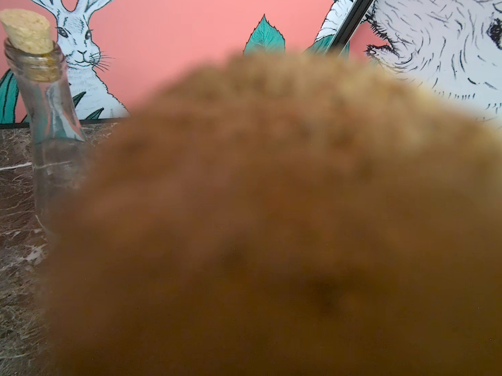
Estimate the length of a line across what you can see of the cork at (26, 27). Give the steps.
Real size ~ 2.6 cm
Edges: (26, 9), (26, 52)
Size in pixels = 52 - 9 = 43 px
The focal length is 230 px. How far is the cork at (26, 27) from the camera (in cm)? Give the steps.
Distance = focal length * real size / size in pixels = 230 * 2.6 / 43 = 13.9 cm
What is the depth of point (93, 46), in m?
0.424
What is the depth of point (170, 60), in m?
0.522
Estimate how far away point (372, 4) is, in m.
0.659
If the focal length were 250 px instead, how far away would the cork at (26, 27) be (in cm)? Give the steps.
Distance = focal length * real size / size in pixels = 250 * 2.6 / 43 = 15.1 cm
